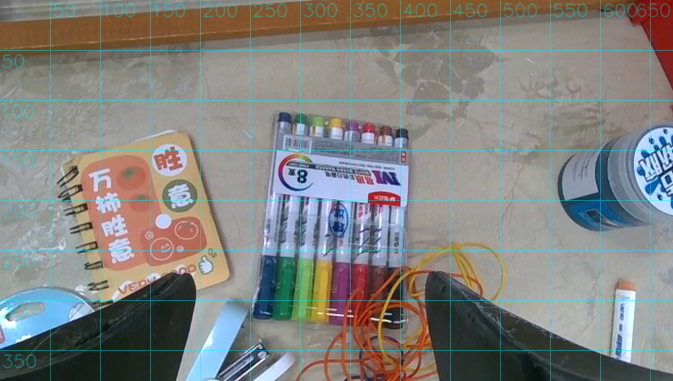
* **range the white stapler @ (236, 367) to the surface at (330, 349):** 6 cm
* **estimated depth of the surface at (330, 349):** 27 cm
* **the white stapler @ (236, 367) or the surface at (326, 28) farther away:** The surface at (326, 28)
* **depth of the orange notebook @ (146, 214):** 28 cm
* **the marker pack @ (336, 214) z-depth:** 30 cm
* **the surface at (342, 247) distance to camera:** 30 cm
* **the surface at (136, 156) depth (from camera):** 29 cm
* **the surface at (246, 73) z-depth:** 32 cm
